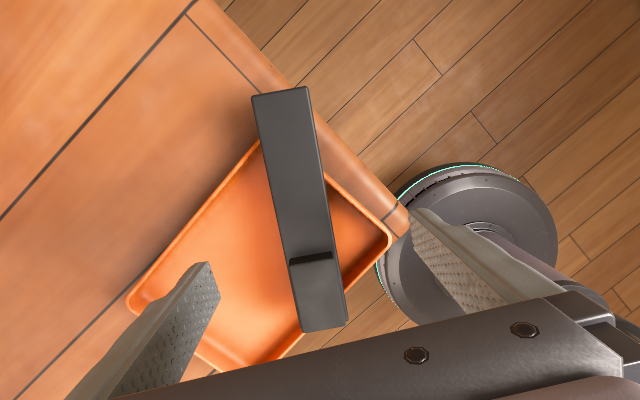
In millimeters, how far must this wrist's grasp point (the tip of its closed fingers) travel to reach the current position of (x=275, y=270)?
87

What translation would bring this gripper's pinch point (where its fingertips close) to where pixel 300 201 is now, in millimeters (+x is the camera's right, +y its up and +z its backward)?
(-8, 30, -28)

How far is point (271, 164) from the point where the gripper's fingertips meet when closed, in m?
0.062

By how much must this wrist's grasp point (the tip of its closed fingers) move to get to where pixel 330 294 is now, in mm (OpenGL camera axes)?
(11, -30, -30)

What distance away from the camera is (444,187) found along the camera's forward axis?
0.726 metres

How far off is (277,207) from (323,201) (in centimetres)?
2.9

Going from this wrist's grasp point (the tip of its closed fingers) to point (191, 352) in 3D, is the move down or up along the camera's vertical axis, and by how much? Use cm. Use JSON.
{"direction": "down", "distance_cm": 3.3}

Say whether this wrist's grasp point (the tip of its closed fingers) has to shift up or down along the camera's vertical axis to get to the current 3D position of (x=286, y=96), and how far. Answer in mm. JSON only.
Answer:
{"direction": "up", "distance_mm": 92}

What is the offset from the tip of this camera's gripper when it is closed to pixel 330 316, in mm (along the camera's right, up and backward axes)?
(11, -45, -34)

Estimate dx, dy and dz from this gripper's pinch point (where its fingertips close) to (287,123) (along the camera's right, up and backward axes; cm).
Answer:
(-1.5, 7.7, -1.6)

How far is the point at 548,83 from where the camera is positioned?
94.1cm

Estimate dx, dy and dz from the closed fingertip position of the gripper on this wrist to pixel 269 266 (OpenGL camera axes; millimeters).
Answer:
(-35, -21, -77)

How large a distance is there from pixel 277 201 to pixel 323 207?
1.16 inches

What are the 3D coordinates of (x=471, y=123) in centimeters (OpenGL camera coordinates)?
(43.7, 22.1, -95.9)

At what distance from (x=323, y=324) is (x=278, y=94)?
0.148m

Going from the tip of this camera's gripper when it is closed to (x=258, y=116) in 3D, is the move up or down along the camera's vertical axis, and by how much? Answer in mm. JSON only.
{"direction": "up", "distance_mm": 80}

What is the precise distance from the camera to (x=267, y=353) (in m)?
0.276

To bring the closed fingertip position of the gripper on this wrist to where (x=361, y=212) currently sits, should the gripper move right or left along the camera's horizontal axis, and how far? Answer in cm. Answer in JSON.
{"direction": "right", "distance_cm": 3.3}

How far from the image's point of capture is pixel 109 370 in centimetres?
10.1

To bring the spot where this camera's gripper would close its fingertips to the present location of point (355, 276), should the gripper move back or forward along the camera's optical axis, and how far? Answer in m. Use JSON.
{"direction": "forward", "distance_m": 0.063}
